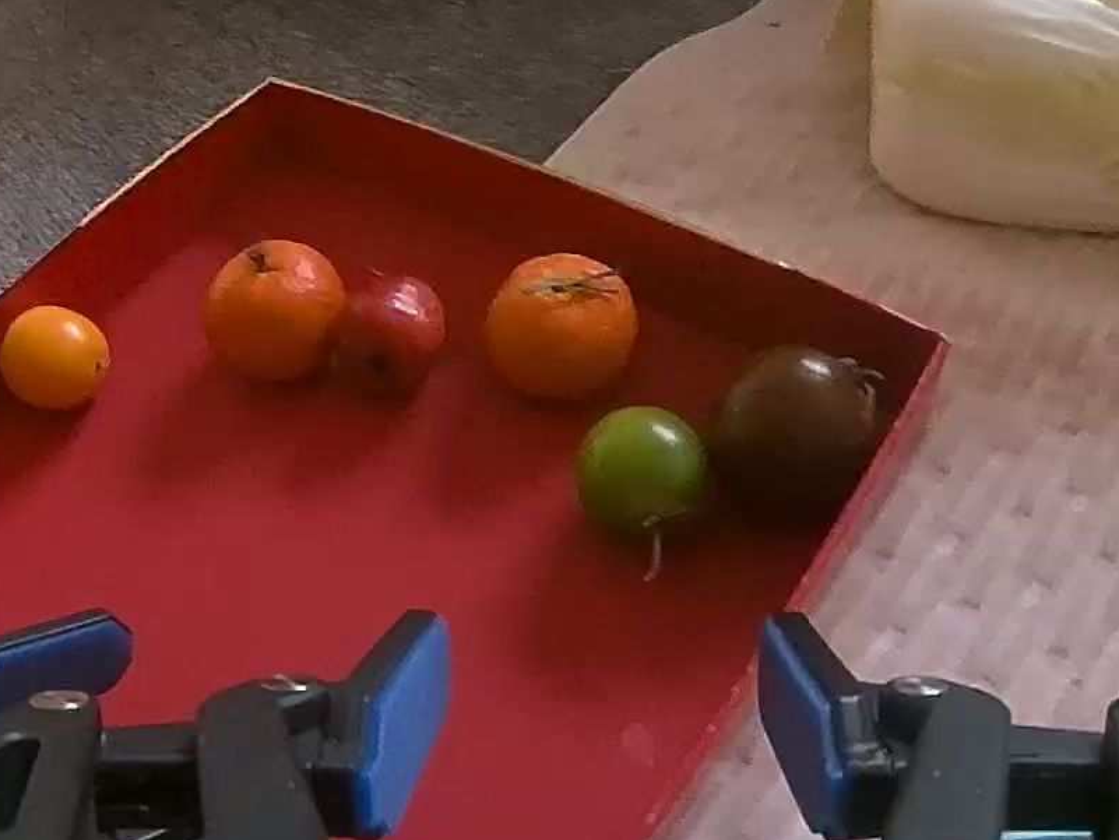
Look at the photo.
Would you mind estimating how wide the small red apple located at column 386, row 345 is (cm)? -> Approximately 2.8cm.
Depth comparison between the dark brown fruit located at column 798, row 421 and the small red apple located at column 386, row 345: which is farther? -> My answer is the small red apple.
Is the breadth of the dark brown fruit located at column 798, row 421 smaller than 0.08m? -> Yes.
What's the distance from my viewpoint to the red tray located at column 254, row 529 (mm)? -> Around 259mm.
